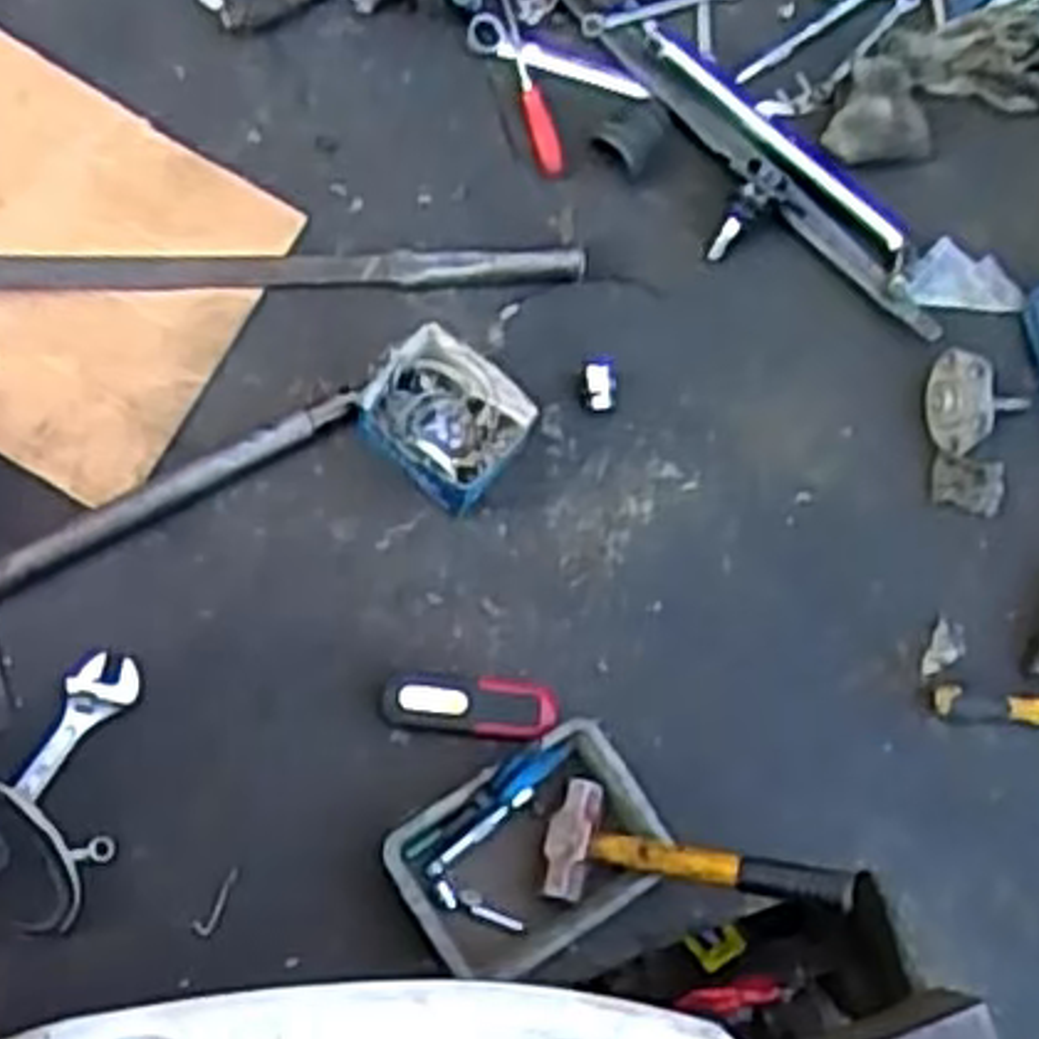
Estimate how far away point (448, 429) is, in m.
1.405
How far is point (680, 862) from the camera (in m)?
1.329
